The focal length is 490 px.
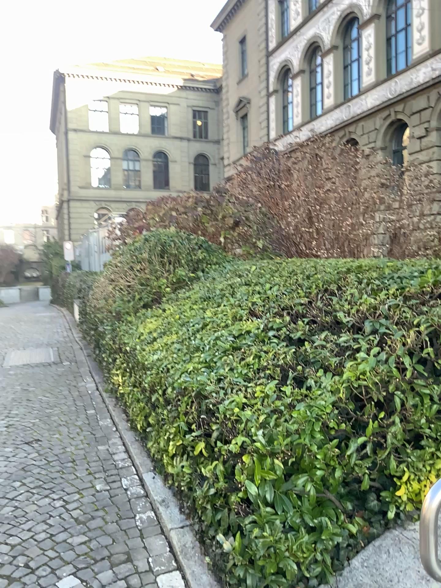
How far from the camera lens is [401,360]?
7.71 ft

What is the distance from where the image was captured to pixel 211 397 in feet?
8.95

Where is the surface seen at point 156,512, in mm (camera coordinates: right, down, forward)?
(-394, 1395, 3035)

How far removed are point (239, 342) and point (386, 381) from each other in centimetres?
115

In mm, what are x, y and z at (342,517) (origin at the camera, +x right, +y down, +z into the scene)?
(552, 1032, 2199)

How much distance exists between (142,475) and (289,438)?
1.85 metres

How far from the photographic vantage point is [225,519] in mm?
2418

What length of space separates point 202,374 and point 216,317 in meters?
1.02

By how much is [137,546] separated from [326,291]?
6.59 feet

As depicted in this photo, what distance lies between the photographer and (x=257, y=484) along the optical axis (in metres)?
2.19

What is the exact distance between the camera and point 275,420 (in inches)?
87.4

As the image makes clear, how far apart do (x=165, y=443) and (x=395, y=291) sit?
70.1 inches

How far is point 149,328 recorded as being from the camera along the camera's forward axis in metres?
4.87

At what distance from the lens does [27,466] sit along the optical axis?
3807 mm

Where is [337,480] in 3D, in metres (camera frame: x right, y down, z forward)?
(0.52, 0.84, 2.13)

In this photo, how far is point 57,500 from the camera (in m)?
3.26

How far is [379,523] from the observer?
2273mm

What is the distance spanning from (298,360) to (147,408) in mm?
1691
